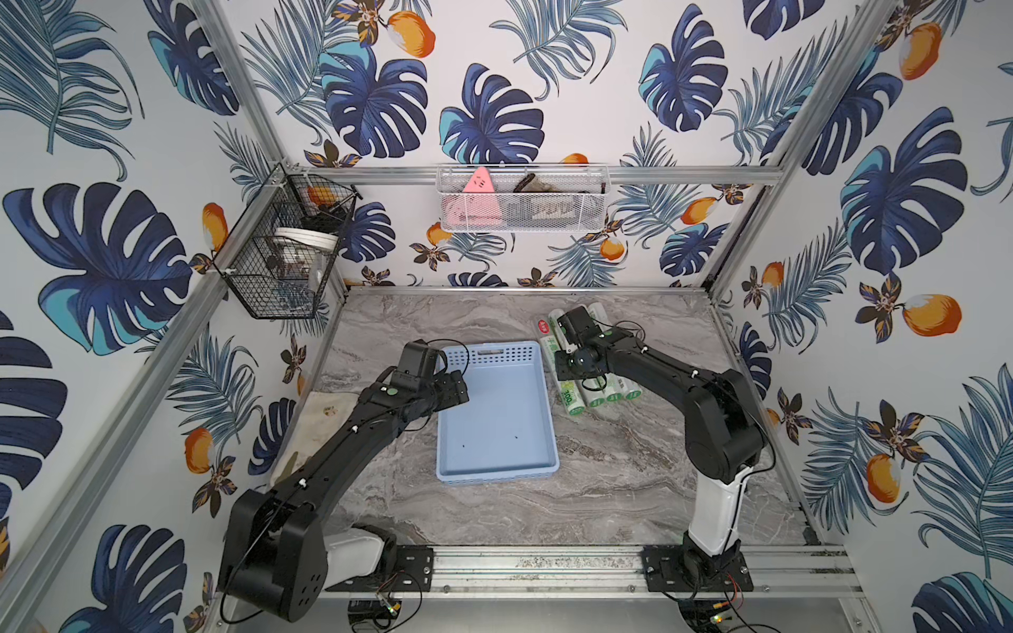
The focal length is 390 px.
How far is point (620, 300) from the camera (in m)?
1.220
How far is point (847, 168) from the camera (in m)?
0.792
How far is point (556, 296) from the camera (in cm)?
123.1
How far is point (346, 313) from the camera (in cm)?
118.3
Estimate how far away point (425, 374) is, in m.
0.676
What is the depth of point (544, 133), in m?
0.915
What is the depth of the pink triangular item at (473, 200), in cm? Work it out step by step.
Opposite edges: (473, 173), (473, 226)
Physical size ~ 12.0 cm
Apparent size = 226 - 173 = 53 px
Distance from the camera = focal length * physical size / apparent size = 390 * 12.0 / 53 = 88.3 cm
